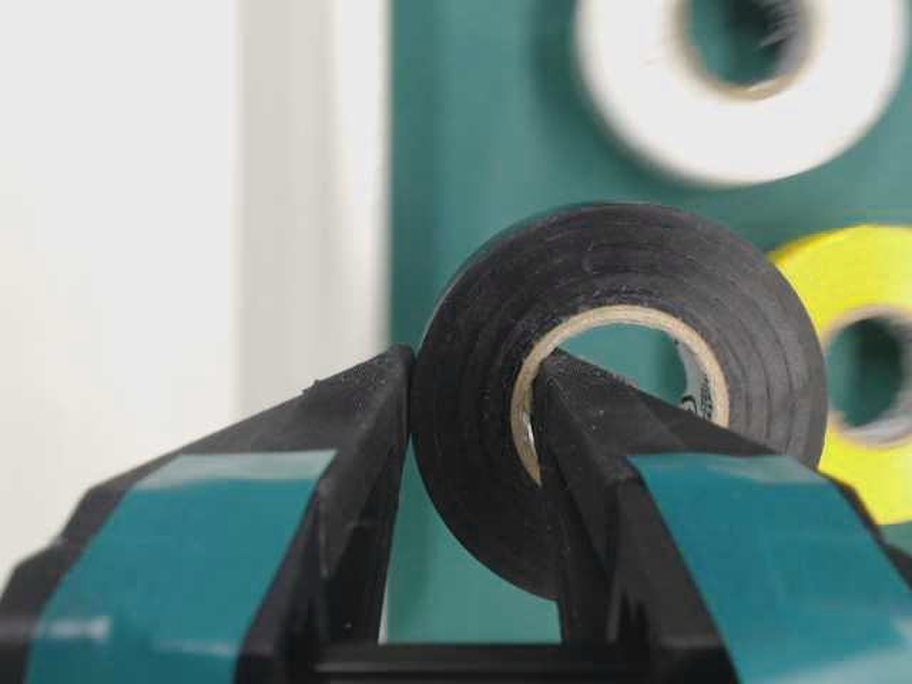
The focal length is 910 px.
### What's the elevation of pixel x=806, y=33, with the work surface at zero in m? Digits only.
0.015

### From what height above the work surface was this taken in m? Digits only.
0.241

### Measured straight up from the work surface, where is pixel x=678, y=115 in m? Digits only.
0.017

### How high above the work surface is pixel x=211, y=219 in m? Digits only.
0.000

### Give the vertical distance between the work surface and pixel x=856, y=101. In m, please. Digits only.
0.018

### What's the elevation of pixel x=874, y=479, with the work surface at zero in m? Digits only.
0.018

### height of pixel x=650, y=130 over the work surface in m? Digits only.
0.018

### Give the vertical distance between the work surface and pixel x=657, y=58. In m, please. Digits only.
0.018

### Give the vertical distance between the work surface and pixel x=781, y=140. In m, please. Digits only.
0.018

